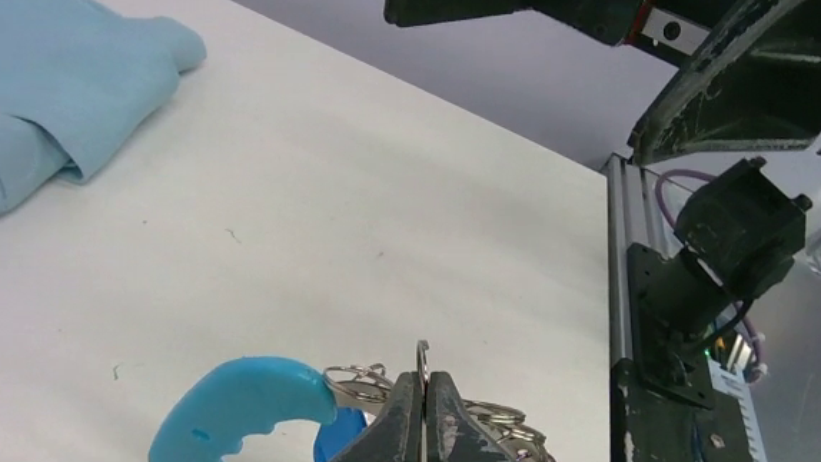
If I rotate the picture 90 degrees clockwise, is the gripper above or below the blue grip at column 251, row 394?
below
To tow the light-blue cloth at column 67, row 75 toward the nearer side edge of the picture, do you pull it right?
no
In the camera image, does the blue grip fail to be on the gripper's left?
no
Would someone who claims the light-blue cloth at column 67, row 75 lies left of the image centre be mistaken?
no
